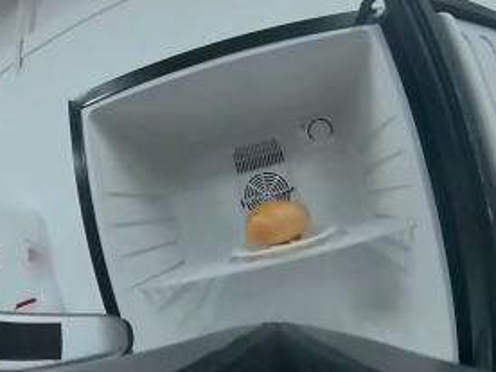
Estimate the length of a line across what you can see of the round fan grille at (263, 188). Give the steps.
Actual size ≈ 7.6 cm
Endpoints: (244, 193), (286, 183)
Size in pixels = √((286 − 244)² + (193 − 183)²) = 43 px
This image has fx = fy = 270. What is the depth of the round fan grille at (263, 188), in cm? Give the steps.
Distance from the camera = focal length × actual size ÷ size in pixels = 270 × 7.6 ÷ 43 = 47.7 cm
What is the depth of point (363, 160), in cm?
43.3
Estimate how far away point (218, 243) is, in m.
0.480
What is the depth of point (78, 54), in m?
0.975
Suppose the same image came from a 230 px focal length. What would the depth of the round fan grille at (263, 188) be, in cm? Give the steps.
Distance from the camera = focal length × actual size ÷ size in pixels = 230 × 7.6 ÷ 43 = 40.7 cm
